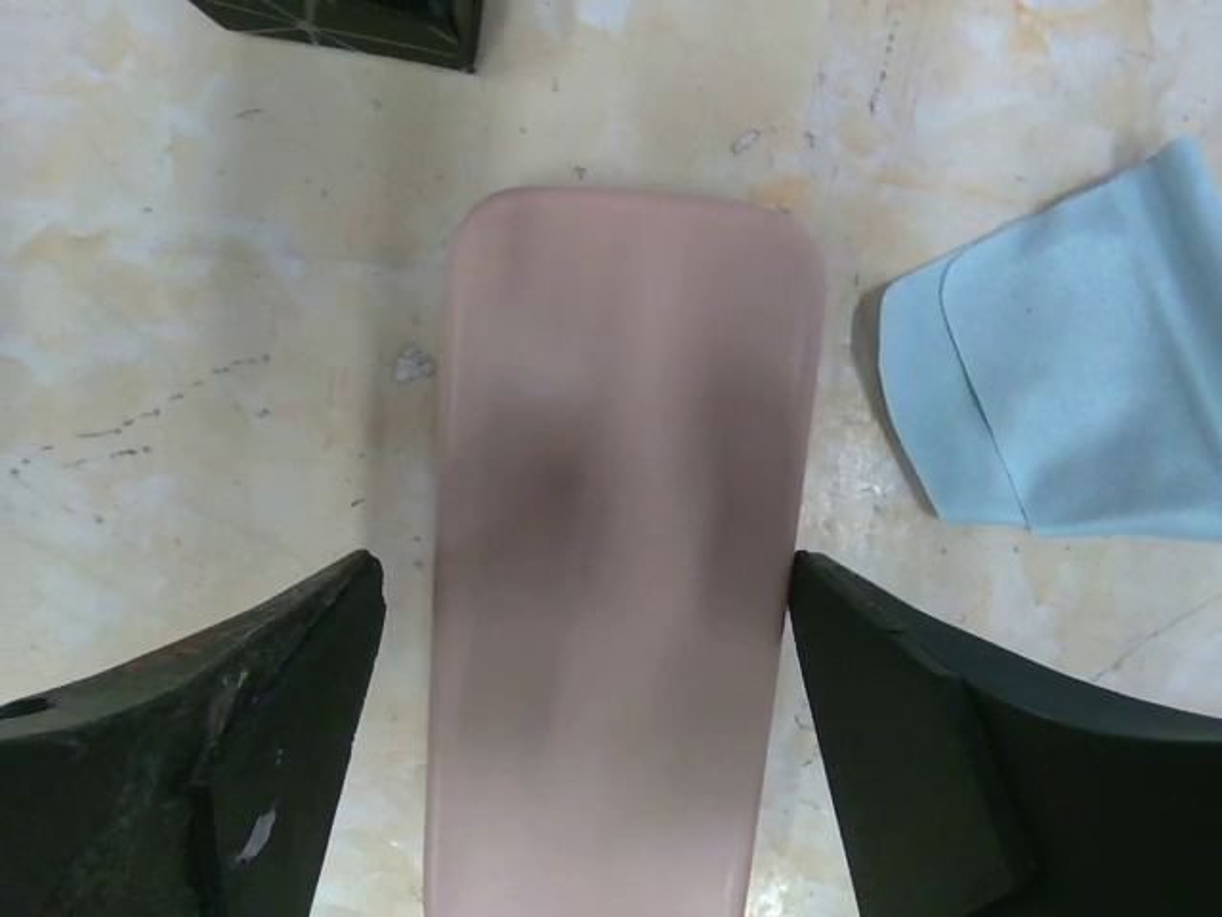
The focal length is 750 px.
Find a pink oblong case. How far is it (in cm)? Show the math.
Pixel: (611, 574)
Endpoints: (436, 547), (788, 571)
Size in the image = sqrt((788 - 436)^2 + (571 - 547)^2) = 353 px
True size: about 6.9 cm
Distance from the camera = focal length * true size / size in the image = 750 * 6.9 / 353 = 14.7 cm
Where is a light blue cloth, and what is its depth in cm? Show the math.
Pixel: (1070, 383)
Endpoints: (1050, 207), (1050, 533)
Size in the image = 533 - 207 = 326 px
True size: about 6.9 cm
Distance from the camera = focal length * true size / size in the image = 750 * 6.9 / 326 = 15.9 cm
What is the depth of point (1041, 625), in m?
0.172
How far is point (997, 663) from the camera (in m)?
0.089
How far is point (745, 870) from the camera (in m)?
0.159
